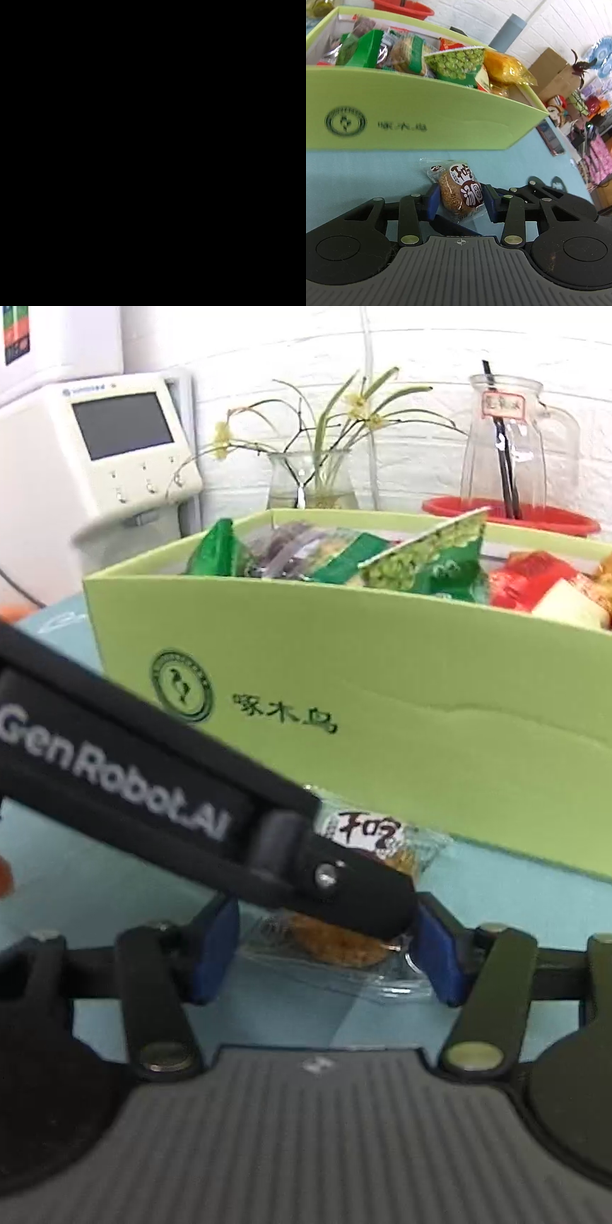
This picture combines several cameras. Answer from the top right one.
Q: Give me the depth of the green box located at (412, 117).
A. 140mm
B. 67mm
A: A
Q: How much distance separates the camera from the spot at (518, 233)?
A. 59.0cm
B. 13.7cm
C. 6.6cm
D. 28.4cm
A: C
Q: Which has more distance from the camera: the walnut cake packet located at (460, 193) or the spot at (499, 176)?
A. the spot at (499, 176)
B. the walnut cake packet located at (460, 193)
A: A
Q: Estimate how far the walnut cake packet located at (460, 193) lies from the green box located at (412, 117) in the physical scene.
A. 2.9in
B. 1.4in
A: A
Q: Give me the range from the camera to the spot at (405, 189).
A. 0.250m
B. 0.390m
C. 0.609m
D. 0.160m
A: D
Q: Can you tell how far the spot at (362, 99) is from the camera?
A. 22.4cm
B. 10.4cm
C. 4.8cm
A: B
